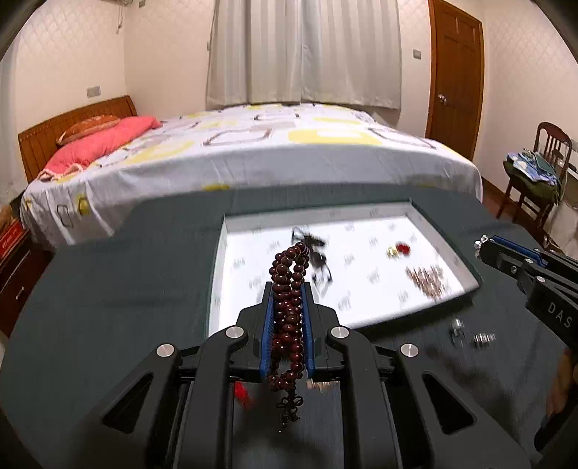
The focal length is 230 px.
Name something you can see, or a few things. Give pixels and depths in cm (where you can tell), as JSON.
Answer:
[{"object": "tray", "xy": [222, 254], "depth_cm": 29.8}, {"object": "black necklace", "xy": [314, 250]}, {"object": "chair", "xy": [529, 189]}, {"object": "bed", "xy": [252, 152], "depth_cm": 52.8}, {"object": "dark red bead bracelet", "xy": [288, 312]}]

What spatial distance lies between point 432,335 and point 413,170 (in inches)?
18.92

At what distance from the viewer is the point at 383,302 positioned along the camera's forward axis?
0.237m

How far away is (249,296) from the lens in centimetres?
25.3

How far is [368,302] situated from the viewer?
239 mm

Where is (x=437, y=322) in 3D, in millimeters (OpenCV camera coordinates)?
(173, 103, 205)

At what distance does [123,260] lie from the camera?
0.980 feet

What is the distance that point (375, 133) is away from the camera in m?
0.669

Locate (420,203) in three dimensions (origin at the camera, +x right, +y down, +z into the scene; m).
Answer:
(0.297, -0.071, 0.445)

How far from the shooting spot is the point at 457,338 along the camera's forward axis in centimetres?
18.3

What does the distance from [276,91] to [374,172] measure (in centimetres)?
143.6

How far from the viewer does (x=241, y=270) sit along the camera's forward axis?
0.287 meters

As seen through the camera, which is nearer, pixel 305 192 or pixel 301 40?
pixel 305 192

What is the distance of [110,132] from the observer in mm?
896

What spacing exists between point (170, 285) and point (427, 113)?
95.26 inches

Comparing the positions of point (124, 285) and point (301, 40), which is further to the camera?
point (301, 40)

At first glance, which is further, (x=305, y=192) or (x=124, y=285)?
(x=305, y=192)

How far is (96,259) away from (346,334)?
1.428ft
